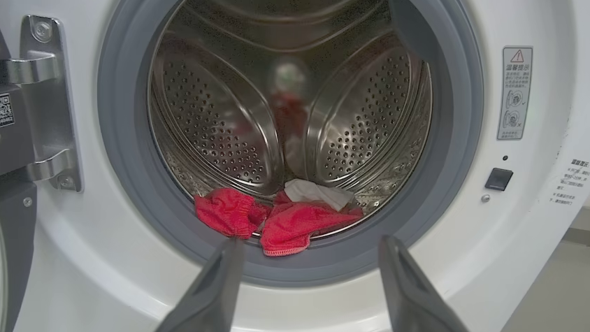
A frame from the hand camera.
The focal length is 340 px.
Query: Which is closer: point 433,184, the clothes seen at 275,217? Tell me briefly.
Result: Of point 433,184 and the clothes seen at 275,217, the camera is closer to point 433,184.
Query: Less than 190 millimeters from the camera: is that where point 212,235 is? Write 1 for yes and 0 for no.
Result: 0
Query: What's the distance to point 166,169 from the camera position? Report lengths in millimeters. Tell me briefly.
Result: The distance between the lens and point 166,169 is 352 millimeters.
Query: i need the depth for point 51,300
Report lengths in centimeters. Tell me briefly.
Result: Point 51,300 lies at roughly 33.1 centimeters from the camera.
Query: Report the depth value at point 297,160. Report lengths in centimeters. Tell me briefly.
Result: Relative to the camera, point 297,160 sits at a depth of 64.3 centimeters.
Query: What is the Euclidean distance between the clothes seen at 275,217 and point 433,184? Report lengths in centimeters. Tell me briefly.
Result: The segment joining the clothes seen at 275,217 and point 433,184 has a length of 19.4 centimeters.
